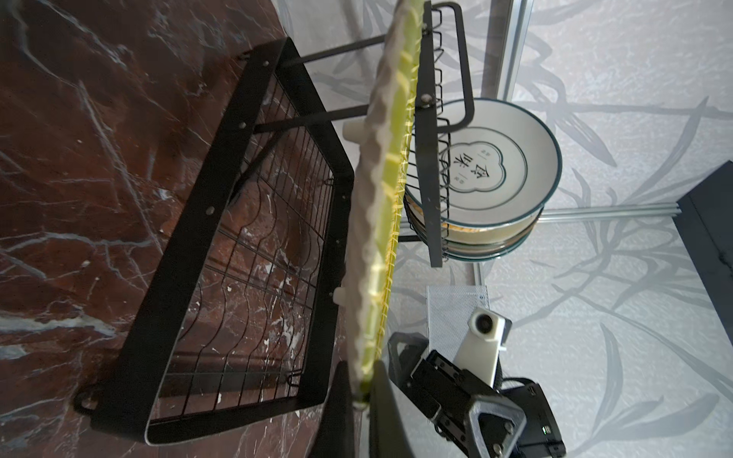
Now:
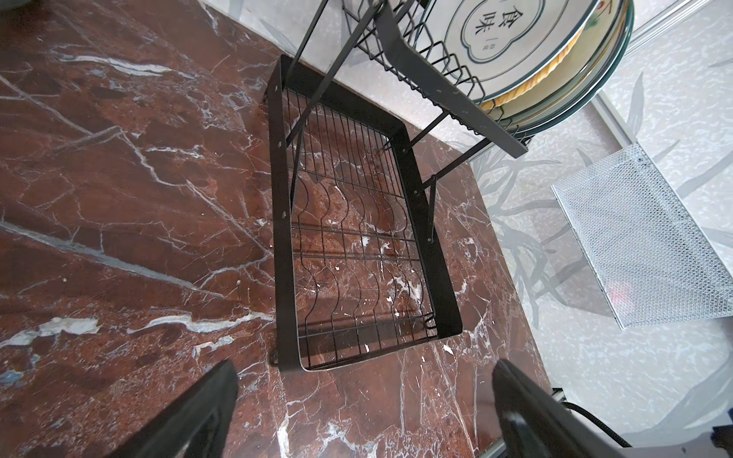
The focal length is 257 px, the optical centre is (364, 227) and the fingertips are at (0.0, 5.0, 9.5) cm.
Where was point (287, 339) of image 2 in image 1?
[133, 377]
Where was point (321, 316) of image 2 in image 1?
[186, 346]
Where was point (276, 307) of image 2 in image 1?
[135, 321]
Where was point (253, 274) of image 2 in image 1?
[115, 260]
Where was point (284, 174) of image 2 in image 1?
[234, 164]
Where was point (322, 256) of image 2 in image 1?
[222, 270]
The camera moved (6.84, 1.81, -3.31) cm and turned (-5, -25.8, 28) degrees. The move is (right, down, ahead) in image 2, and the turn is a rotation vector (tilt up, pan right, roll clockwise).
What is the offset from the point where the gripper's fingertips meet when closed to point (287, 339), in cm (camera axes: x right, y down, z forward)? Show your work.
Match in image 1: (133, 377)
Lens distortion: small
Corrected for the turn = (133, 377) rotated by (5, 25.8, -28) degrees = (357, 371)
Parallax in x = 357 − 287 = 70 px
Pixels from centre = 357 − 364 = -7 px
Depth = (focal length × move right − pixels from centre × move ahead) ÷ parallax = (257 × 6.84 − (-7) × (-3.31)) ÷ 70 = (1757.88 − 23.17) ÷ 70 = 1734.71 ÷ 70 = 24.8 cm
Right of the camera ≈ -7.5 cm
Down from the camera ≈ 10.2 cm
Offset = (right, down, depth) − fingertips = (-7.5, 10.2, 24.8) − (0.0, 5.0, 9.5) = (-7.5, 5.2, 15.3) cm
Is that point where the fingertips would close? no
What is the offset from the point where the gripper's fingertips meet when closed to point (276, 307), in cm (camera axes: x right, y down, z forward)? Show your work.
Match in image 1: (135, 321)
Lens distortion: small
Corrected for the turn = (135, 321) rotated by (5, 25.8, -28) degrees = (337, 332)
Parallax in x = 337 − 276 = 61 px
Pixels from centre = 337 − 364 = -27 px
Depth = (focal length × move right − pixels from centre × move ahead) ÷ parallax = (257 × 6.84 − (-27) × (-3.31)) ÷ 61 = (1757.88 − 89.37) ÷ 61 = 1668.51 ÷ 61 = 27.4 cm
Right of the camera ≈ -9.4 cm
Down from the camera ≈ 7.9 cm
Offset = (right, down, depth) − fingertips = (-9.4, 7.9, 27.4) − (0.0, 5.0, 9.5) = (-9.4, 2.9, 17.9) cm
Is that point where the fingertips would close? no
